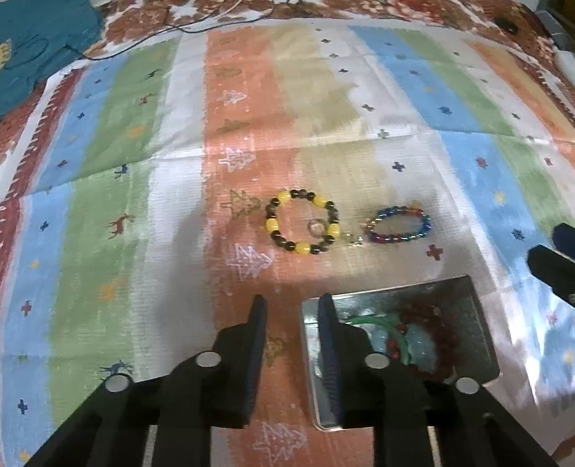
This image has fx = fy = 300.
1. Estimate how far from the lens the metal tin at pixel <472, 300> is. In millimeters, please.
around 201 millimeters
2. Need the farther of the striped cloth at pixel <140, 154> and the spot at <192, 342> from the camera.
the striped cloth at pixel <140, 154>
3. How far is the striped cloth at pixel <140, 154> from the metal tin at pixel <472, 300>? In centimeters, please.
around 40.3 centimeters
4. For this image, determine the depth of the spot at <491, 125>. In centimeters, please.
around 40.2 centimeters
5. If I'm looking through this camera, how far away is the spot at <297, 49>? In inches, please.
around 19.1 inches
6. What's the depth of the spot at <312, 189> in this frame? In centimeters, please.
around 32.9 centimeters
